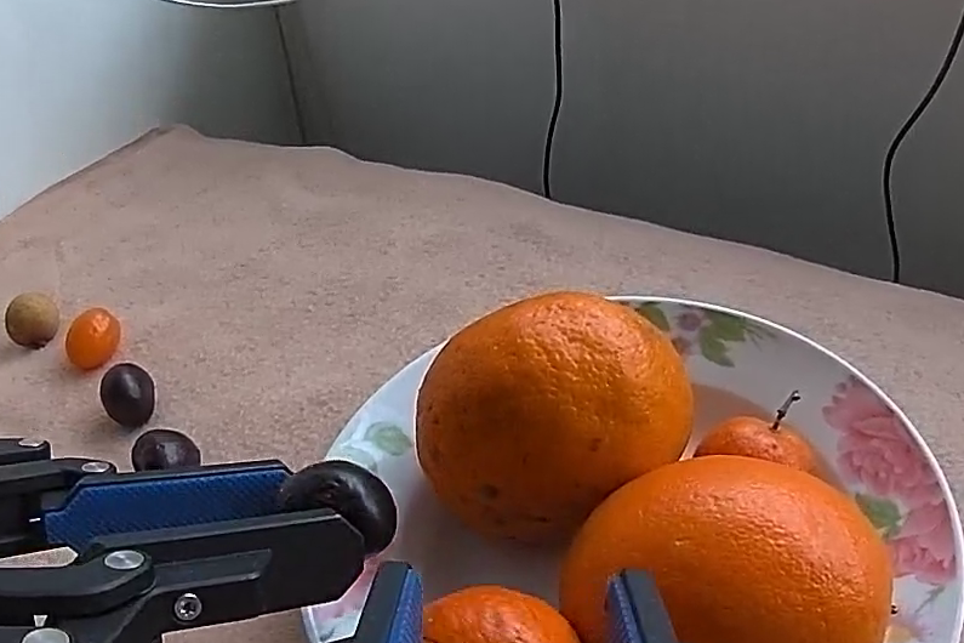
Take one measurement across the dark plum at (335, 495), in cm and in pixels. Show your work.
True size: about 2.4 cm
Opposite edges: (293, 475), (395, 525)
Size in the image = sqrt((395 - 293)^2 + (525 - 475)^2) = 114 px
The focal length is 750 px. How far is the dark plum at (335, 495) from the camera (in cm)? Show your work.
Distance = focal length * true size / size in the image = 750 * 2.4 / 114 = 15.8 cm
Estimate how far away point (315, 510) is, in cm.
14.4
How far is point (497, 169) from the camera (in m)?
0.54
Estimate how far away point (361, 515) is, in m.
0.15
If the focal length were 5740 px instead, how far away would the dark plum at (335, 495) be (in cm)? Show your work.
Distance = focal length * true size / size in the image = 5740 * 2.4 / 114 = 120.8 cm
